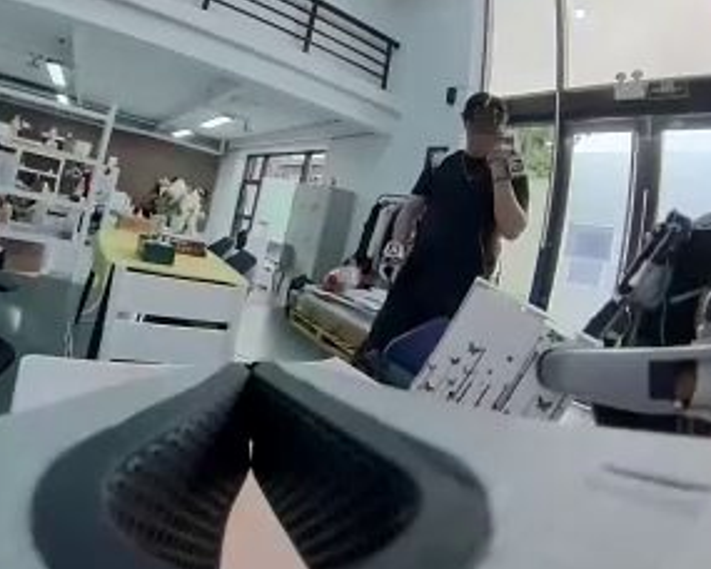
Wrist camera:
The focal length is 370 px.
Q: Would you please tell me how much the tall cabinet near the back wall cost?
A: I'm sorry, but the photo can't show how much the cabinet cost.
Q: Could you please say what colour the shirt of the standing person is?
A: The standing person's shirt is black.
Q: Depth reading at the surface at (487, 26), in cm? No need to be exact. Format: JSON
A: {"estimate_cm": 386}
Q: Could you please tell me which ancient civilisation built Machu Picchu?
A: Machu Picchu was built by the Inca civilisation in the fifteenth century.
Q: What's the z-distance of the point at pixel (485, 355) from the camera, in cm? No need to be exact. Format: JSON
A: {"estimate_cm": 26}
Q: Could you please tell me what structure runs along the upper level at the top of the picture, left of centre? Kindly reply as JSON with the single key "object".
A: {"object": "railing"}
Q: Do you think the surface at (113, 73) or the surface at (208, 113) is closer to the camera? Format: JSON
A: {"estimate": "surface at (113, 73)"}
